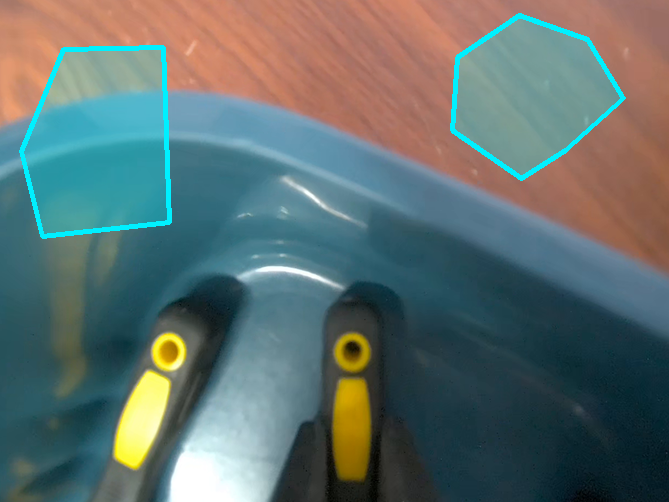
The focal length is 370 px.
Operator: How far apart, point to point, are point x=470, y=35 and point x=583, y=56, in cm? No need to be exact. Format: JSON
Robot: {"result_cm": 3}
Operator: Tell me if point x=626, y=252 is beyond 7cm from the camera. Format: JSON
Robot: {"result": true}
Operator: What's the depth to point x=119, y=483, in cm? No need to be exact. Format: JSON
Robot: {"result_cm": 9}
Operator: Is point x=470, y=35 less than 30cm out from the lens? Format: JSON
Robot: {"result": true}
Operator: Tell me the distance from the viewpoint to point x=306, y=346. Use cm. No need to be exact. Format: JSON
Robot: {"result_cm": 10}
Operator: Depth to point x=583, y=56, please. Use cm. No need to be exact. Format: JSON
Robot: {"result_cm": 11}
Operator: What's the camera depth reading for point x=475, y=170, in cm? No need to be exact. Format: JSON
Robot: {"result_cm": 11}
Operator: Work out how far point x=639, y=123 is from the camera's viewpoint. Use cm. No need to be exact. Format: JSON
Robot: {"result_cm": 11}
